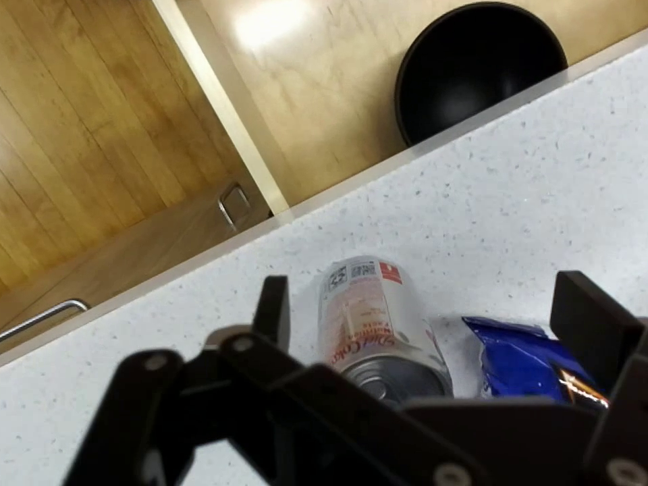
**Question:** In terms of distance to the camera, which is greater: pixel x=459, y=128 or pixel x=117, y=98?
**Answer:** Pixel x=117, y=98.

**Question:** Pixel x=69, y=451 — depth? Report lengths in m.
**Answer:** 0.323 meters.

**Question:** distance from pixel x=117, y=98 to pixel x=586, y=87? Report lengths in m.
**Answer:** 1.048 meters.

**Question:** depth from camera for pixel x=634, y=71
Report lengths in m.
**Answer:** 0.258 meters.

